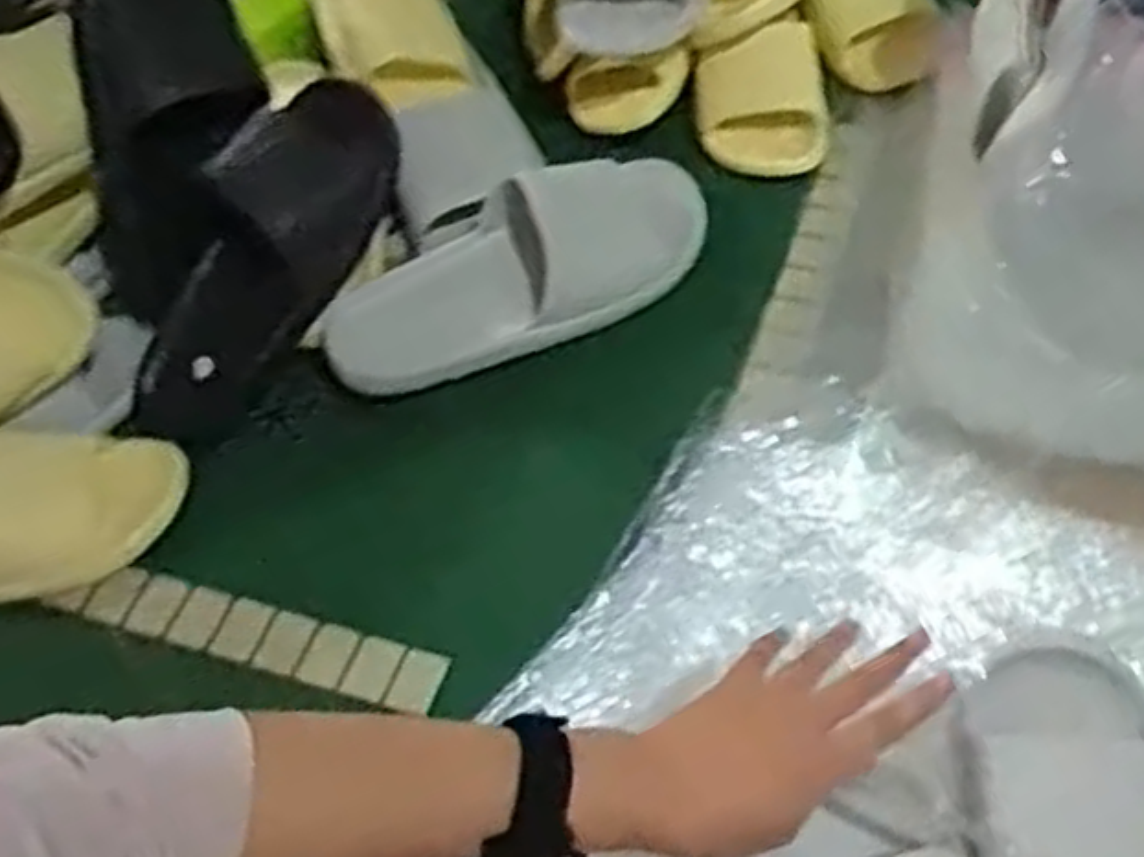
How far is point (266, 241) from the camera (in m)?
0.85
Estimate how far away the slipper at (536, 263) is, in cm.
90.0
